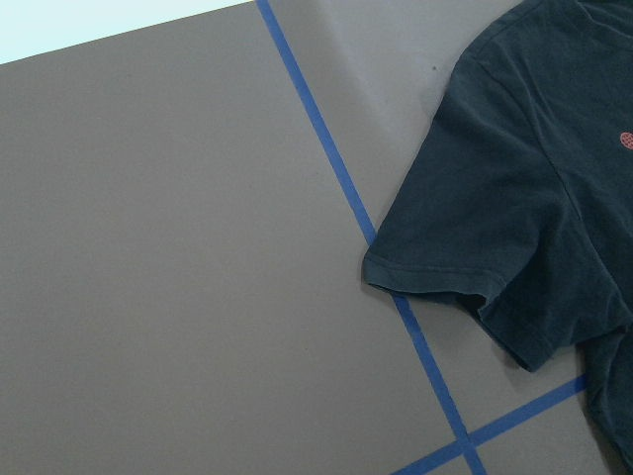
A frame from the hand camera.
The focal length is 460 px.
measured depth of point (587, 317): 35 centimeters
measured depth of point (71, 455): 30 centimeters
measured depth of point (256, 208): 36 centimeters
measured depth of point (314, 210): 36 centimeters
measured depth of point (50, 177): 35 centimeters
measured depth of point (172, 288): 33 centimeters
